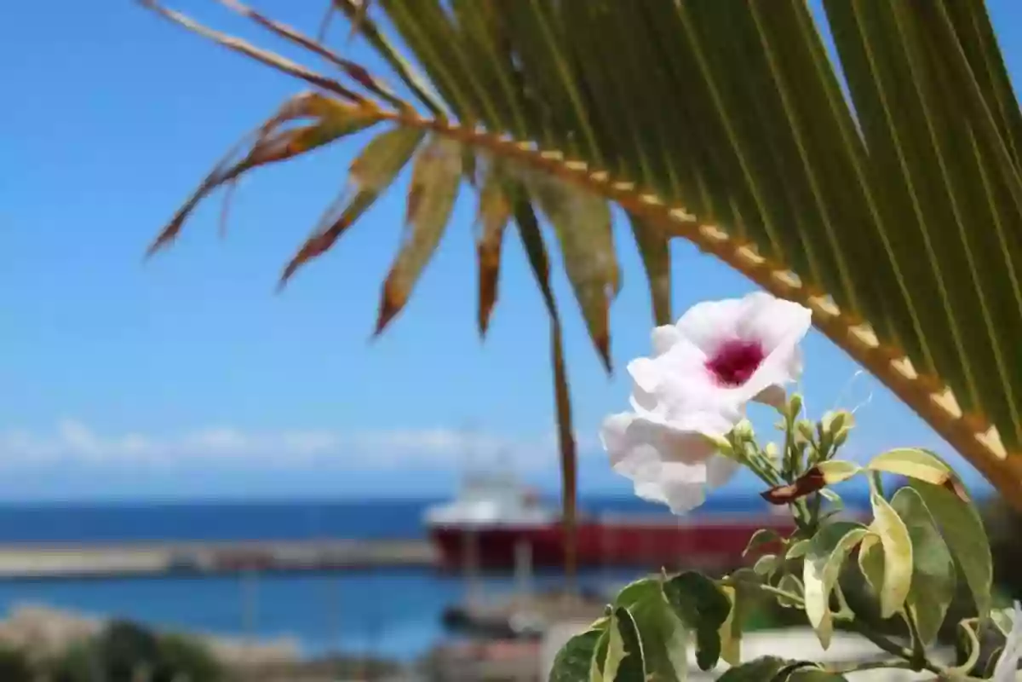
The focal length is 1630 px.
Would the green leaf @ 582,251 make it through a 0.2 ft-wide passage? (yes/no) Yes.
